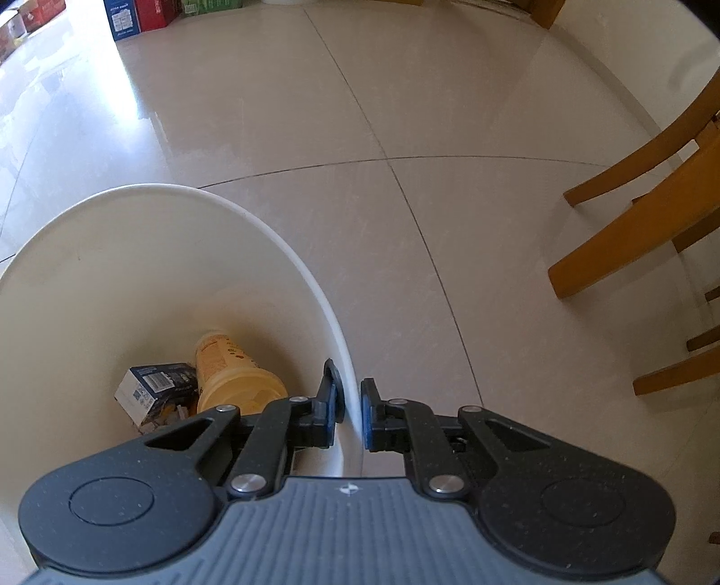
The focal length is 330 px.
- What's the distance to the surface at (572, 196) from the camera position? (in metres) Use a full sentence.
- In this image, the depth of the surface at (572, 196) is roughly 0.541 m.
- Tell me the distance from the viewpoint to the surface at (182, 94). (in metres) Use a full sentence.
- The distance between the lens and the surface at (182, 94) is 0.515 m.
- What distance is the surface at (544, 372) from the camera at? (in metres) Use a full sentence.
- The image puts the surface at (544, 372) at a depth of 0.424 m.
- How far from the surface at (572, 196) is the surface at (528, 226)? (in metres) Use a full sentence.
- The distance of the surface at (528, 226) from the surface at (572, 196) is about 0.170 m.
